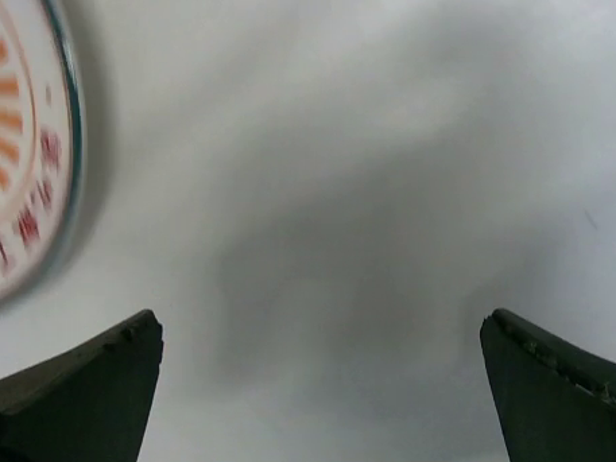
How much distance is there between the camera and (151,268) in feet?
0.636

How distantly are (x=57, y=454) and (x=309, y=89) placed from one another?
0.115 meters

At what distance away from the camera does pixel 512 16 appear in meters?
0.140

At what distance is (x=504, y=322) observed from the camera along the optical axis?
0.424 feet

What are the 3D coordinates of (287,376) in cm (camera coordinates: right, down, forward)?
(-0.8, 5.3, 19.2)

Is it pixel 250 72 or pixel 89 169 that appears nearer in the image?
pixel 250 72

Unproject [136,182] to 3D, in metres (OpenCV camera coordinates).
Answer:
(-0.060, -0.016, 0.185)

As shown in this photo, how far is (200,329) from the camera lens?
7.73 inches

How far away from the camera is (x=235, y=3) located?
158 millimetres

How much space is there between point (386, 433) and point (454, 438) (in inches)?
0.95

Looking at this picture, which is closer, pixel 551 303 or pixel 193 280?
pixel 551 303

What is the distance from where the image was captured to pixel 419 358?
0.177 m

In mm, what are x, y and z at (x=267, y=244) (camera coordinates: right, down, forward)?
(-14, 5, 179)

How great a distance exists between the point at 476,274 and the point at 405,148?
4.5 centimetres

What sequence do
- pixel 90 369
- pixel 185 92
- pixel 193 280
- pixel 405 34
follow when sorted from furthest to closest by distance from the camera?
pixel 193 280, pixel 185 92, pixel 405 34, pixel 90 369

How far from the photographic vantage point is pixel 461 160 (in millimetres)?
155

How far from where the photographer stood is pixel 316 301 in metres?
0.181

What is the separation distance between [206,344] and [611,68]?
0.158m

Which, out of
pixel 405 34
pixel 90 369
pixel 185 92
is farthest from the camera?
pixel 185 92

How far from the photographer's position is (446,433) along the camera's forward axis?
0.598 ft

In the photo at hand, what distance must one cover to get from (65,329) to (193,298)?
6.1cm

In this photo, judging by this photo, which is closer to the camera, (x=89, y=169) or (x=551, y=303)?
(x=551, y=303)

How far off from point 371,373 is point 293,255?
50 mm
